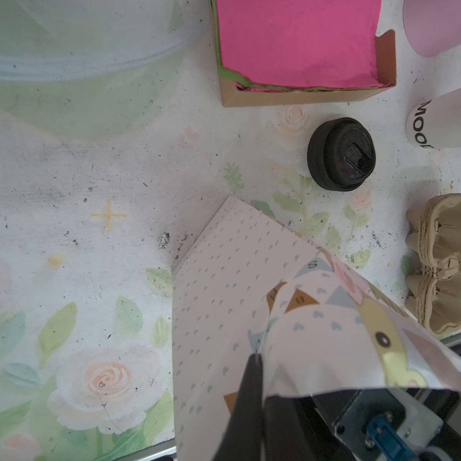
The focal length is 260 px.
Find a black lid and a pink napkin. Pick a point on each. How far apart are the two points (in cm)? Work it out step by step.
Black lid: at (340, 156), depth ≈ 32.5 cm
Pink napkin: at (297, 43), depth ≈ 28.0 cm
Gap in the image plane ≈ 11.9 cm
Depth gap = 32.5 - 28.0 = 4.5 cm
Distance = √(gap in the image plane² + depth gap²) = √(11.9² + 4.5²) = 12.7 cm
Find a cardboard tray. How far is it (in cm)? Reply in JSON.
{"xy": [236, 98], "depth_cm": 27.1}
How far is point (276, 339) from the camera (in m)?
0.09
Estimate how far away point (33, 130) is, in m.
0.24
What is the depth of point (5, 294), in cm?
24.4
